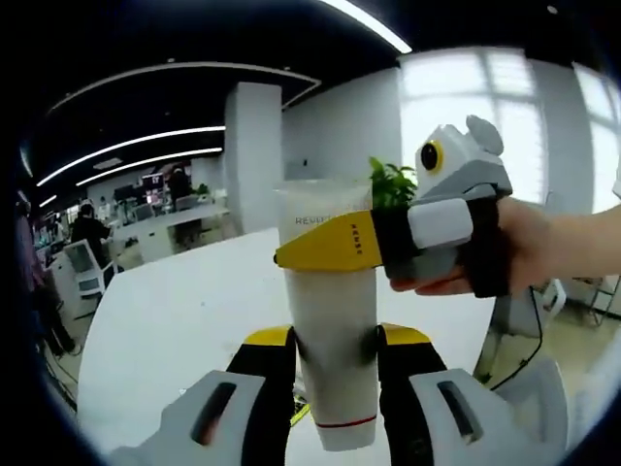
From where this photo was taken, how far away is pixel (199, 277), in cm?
Roughly 63.1 cm.
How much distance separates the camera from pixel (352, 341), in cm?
The camera is 8.9 cm from pixel (352, 341).
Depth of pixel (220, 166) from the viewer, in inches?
That's 198.2 in.
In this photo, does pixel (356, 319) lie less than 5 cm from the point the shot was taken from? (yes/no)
No
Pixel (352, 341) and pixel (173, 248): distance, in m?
That's roughly 2.524 m.
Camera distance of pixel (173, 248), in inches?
Somewhere near 72.7 in.
